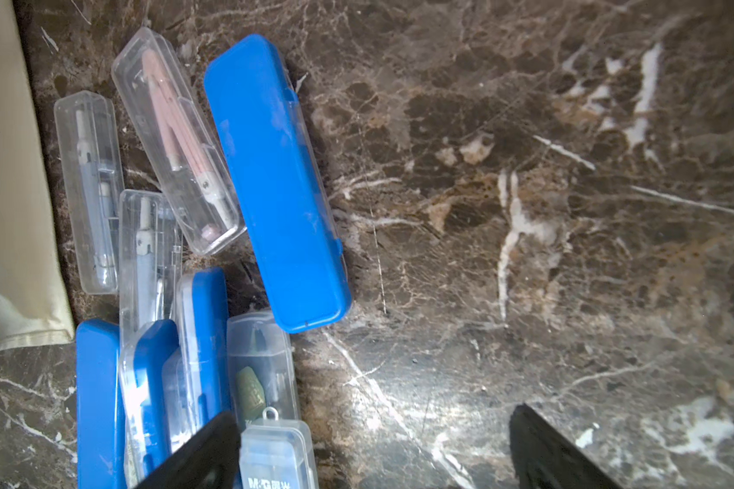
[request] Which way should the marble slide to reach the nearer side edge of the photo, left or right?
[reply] right
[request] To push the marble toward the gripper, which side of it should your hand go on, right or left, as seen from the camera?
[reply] right
